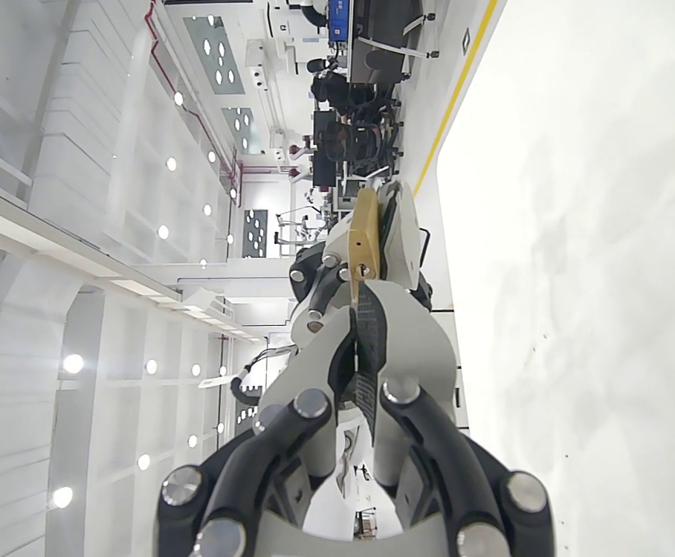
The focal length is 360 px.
Looking through the camera, pixel <413, 82> is about 3.86 meters away.
From the viewpoint of this photo, pixel <243, 465> is 0.07 meters away.
Between pixel <508, 80> and pixel <553, 226>, the greater distance from the camera belongs to pixel <508, 80>.
